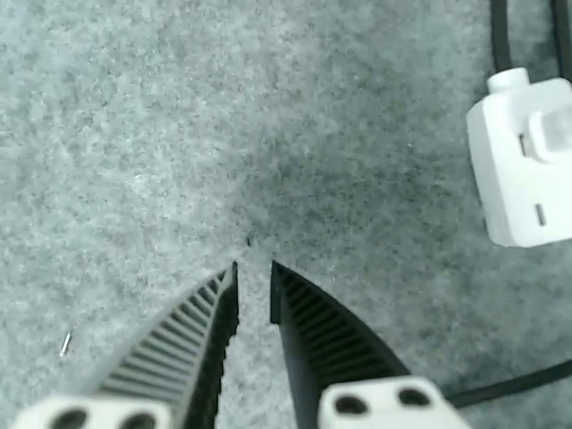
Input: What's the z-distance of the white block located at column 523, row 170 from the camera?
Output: ~12.6 centimeters
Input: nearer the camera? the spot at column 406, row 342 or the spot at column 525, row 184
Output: The spot at column 525, row 184
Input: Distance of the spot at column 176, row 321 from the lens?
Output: ~9.7 centimeters
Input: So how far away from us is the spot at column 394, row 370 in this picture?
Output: ~8.1 centimeters
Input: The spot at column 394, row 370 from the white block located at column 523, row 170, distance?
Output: ~8.2 centimeters
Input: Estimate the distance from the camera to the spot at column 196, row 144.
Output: ~15.5 centimeters
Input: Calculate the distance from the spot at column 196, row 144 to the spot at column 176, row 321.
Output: ~7.8 centimeters
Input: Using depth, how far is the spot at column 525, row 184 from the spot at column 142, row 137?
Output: ~13.5 centimeters
